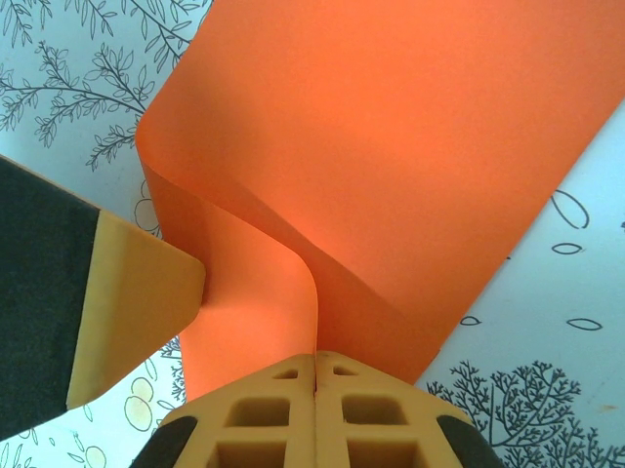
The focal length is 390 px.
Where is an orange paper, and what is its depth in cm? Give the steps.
Location: (353, 158)
Edge pixels: (153, 199), (547, 199)
Apparent span = 547 - 153 = 394 px
Actual span ≈ 9.9 cm
Depth = focal length × actual span / apparent span = 390 × 9.9 / 394 = 9.8 cm
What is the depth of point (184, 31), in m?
0.109
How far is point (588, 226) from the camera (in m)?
0.077
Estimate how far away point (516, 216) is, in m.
0.080
